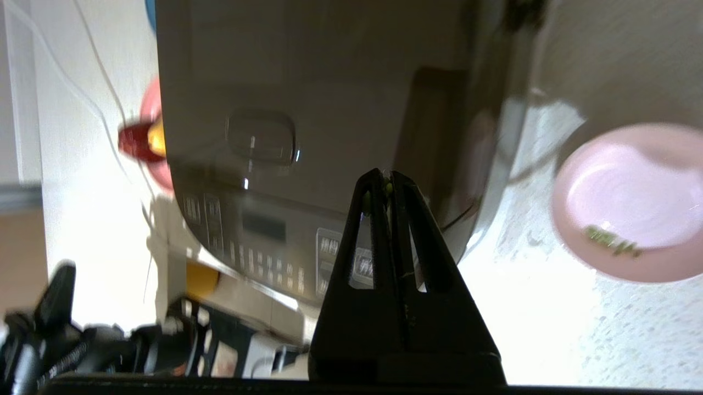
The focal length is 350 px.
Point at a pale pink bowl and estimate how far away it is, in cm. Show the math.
Pixel: (667, 143)
Edge pixels: (627, 126), (627, 279)
Size in the image = 279 - 126 = 153 px
True size ≈ 12.8 cm
Distance = focal length · true size / size in the image = 350 · 12.8 / 153 = 29.3 cm
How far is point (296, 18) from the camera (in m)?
0.19
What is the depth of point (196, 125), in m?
0.26
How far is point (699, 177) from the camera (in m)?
0.28
